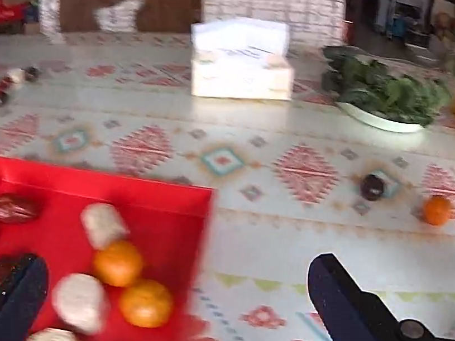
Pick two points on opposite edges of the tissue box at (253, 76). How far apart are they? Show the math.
Physical size ≈ 14.1 cm
Edge pixels: (192, 73), (293, 78)
Apparent size = sqrt((293 - 192)^2 + (78 - 73)^2) = 101 px
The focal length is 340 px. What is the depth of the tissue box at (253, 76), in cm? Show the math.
Distance from the camera = focal length * physical size / apparent size = 340 * 14.1 / 101 = 47.5 cm
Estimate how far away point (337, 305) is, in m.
0.08
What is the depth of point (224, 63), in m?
0.45
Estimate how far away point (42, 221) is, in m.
0.30
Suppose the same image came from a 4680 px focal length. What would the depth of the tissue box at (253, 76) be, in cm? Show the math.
Distance from the camera = focal length * physical size / apparent size = 4680 * 14.1 / 101 = 653.3 cm
